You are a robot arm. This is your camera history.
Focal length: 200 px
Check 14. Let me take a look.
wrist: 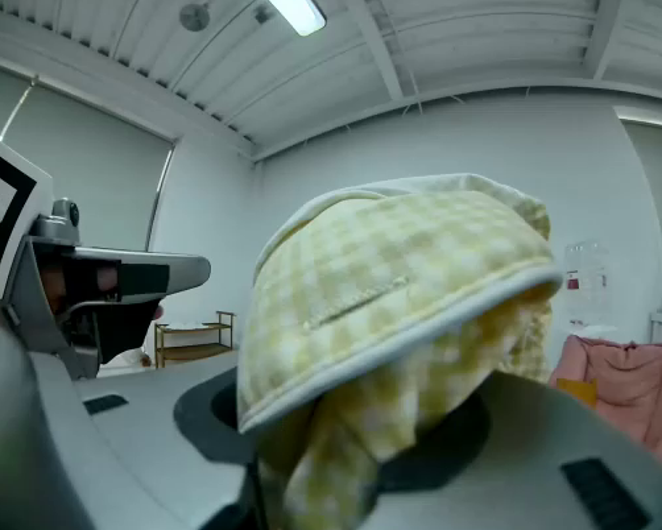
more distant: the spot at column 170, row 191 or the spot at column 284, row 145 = spot at column 284, row 145
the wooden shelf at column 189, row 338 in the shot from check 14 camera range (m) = 1.60
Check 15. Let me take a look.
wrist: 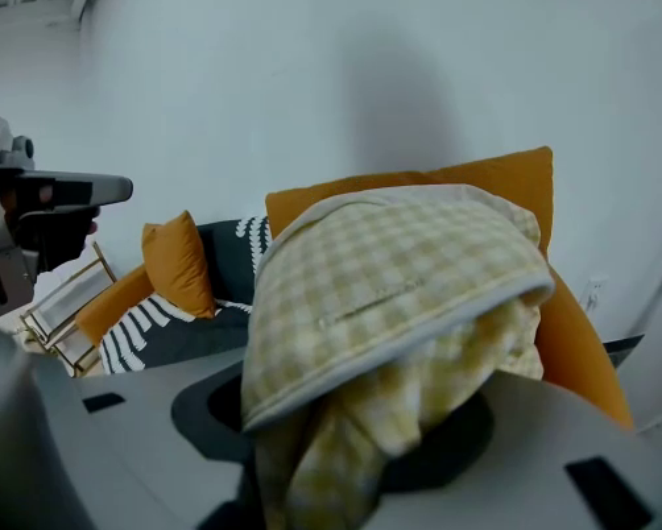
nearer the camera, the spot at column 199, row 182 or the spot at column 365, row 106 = spot at column 365, row 106
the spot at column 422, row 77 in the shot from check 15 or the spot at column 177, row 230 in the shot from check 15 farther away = spot at column 177, row 230 in the shot from check 15
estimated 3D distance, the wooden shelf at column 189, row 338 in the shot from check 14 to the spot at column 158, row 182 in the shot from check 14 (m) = 1.56
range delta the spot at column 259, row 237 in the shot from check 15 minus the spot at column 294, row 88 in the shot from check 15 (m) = 0.21
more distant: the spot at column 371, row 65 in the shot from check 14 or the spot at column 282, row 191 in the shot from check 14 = spot at column 282, row 191 in the shot from check 14
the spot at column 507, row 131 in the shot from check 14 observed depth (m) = 1.01
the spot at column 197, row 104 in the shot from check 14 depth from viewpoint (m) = 1.47
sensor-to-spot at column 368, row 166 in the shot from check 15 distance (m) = 0.37
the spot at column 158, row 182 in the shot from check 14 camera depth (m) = 1.54
